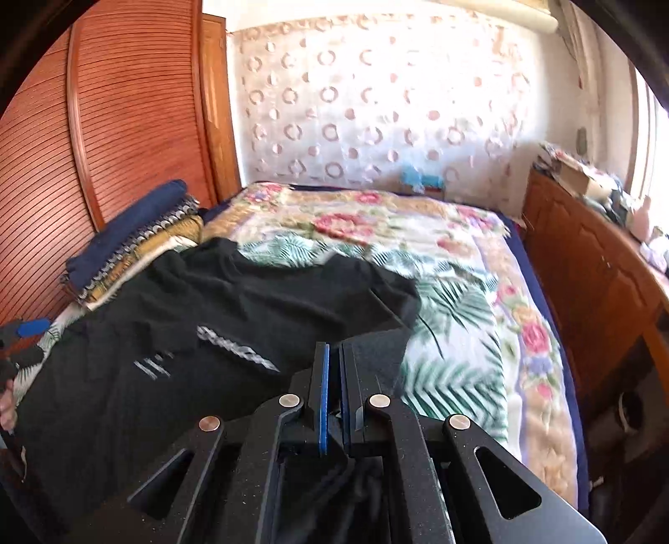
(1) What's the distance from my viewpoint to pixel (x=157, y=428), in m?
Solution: It's about 0.155 metres away.
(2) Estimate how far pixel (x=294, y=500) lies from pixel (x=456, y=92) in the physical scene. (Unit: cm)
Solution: Somewhere around 202.4 centimetres.
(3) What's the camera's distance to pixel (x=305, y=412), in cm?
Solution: Around 7.1 centimetres.
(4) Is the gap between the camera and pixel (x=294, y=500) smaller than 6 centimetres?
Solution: No
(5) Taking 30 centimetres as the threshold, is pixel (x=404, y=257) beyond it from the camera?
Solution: Yes
